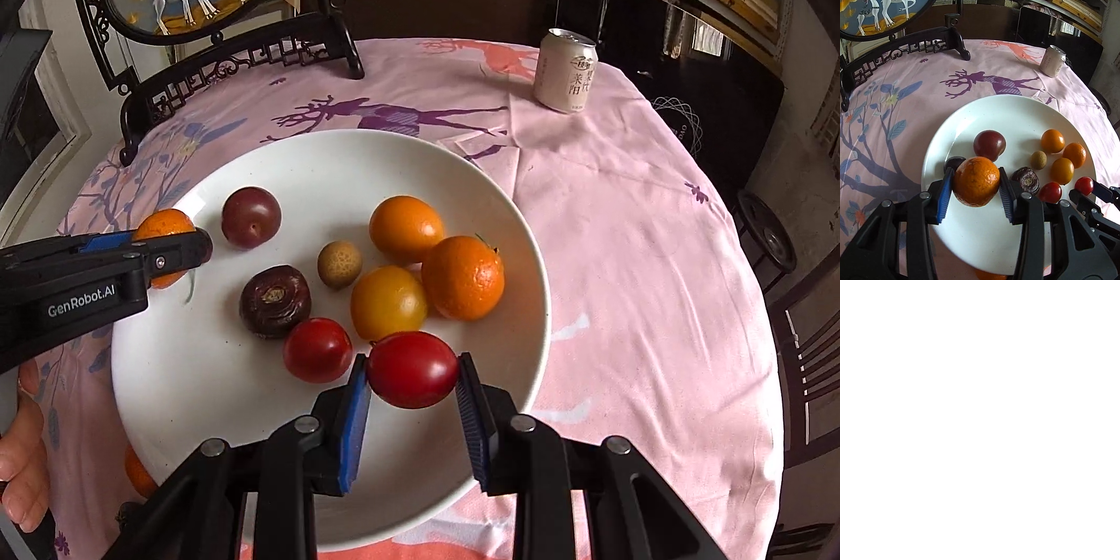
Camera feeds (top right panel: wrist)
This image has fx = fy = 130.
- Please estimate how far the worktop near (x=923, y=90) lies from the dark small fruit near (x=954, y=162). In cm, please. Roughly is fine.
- 18 cm.
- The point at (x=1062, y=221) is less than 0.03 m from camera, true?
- No.
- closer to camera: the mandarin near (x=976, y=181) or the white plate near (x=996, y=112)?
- The mandarin.
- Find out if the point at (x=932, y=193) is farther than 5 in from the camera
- No.
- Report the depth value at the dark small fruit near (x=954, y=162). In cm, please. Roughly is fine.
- 14 cm.
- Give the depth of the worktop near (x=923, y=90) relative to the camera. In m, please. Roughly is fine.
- 0.24 m.
